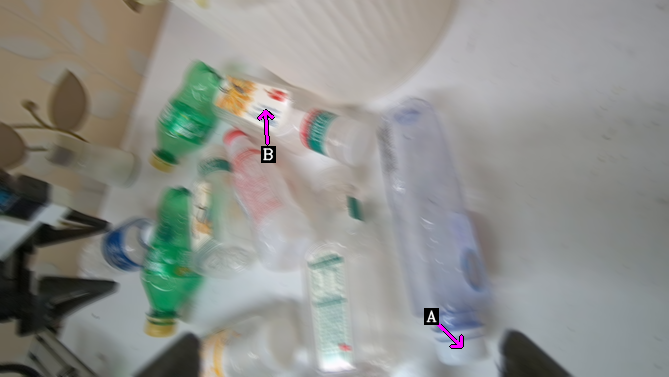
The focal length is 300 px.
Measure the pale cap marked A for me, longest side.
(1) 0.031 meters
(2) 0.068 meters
1
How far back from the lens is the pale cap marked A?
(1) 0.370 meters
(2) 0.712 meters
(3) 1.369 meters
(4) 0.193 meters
4
